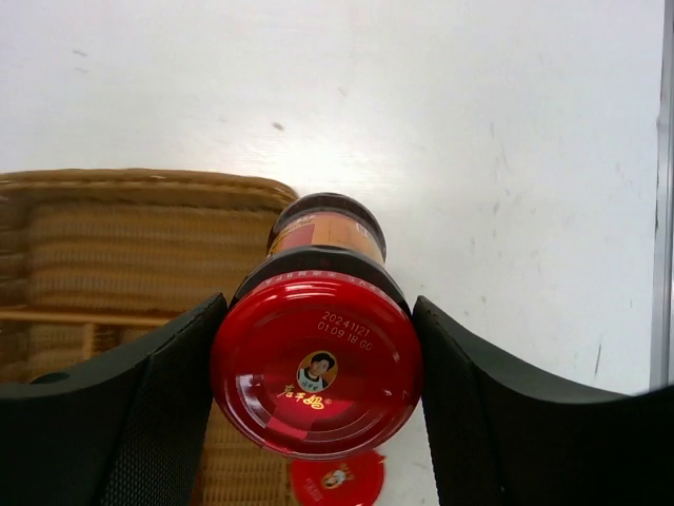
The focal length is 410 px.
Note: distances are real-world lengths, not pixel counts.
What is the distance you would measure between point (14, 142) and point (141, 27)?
174mm

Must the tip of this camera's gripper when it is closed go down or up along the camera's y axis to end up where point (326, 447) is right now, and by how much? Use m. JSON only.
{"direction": "down", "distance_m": 0.038}

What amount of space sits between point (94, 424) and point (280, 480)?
1.242ft

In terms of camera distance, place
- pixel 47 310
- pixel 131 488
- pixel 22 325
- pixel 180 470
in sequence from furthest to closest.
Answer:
pixel 22 325, pixel 47 310, pixel 180 470, pixel 131 488

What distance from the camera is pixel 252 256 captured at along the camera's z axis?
0.408 meters

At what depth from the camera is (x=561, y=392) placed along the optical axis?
6.5 cm

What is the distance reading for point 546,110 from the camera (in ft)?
1.364

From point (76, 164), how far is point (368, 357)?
427 millimetres

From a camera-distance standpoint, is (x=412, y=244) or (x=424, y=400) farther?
(x=412, y=244)

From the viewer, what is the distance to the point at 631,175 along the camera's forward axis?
0.416 m

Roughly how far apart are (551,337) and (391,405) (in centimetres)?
36.6

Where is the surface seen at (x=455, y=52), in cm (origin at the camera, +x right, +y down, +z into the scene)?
(12.0, -21.0, 41.5)

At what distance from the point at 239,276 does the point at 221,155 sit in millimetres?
124

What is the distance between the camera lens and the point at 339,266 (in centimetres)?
12.1

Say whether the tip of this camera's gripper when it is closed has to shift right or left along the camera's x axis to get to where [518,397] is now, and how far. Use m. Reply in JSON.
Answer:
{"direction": "right", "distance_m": 0.034}

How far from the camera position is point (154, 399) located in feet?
0.288

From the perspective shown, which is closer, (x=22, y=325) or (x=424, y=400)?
(x=424, y=400)

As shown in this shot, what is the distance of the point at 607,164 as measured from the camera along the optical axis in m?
0.416

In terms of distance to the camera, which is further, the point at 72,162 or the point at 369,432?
the point at 72,162

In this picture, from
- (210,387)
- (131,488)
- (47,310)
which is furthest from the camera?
(47,310)

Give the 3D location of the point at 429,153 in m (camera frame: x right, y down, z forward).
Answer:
(0.093, -0.107, 0.416)

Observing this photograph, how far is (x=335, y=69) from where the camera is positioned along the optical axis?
41.5cm

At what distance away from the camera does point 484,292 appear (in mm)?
417

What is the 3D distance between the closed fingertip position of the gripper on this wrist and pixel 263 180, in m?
0.230

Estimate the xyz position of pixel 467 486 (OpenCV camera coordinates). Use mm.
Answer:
(27, 47, 84)

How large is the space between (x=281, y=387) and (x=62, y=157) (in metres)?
0.423

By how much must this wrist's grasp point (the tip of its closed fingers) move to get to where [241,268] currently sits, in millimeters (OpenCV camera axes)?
(-88, -8, 259)
